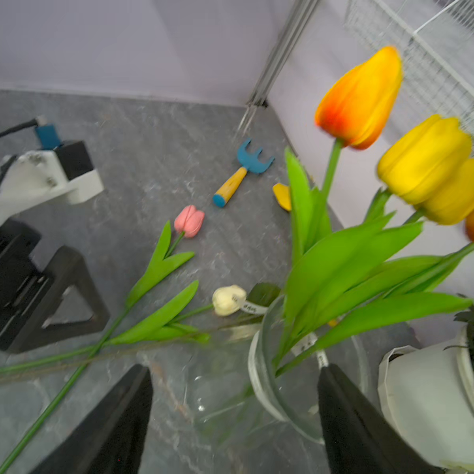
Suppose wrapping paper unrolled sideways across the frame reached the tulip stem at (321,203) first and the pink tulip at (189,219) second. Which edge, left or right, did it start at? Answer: right
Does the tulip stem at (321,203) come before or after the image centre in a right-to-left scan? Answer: before
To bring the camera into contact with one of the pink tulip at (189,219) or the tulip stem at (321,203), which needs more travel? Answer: the pink tulip
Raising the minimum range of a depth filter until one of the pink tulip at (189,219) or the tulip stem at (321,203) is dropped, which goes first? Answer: the tulip stem
